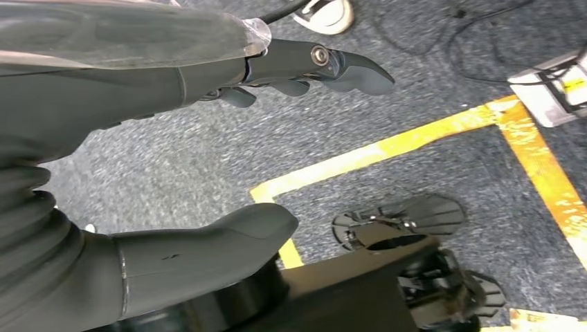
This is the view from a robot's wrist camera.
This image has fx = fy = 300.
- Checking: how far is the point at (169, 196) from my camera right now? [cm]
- 74 centimetres
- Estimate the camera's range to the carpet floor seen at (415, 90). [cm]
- 54 centimetres
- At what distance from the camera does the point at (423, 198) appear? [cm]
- 55 centimetres
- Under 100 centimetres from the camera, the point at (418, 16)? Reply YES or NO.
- YES
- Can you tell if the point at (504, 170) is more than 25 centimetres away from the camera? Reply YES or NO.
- YES
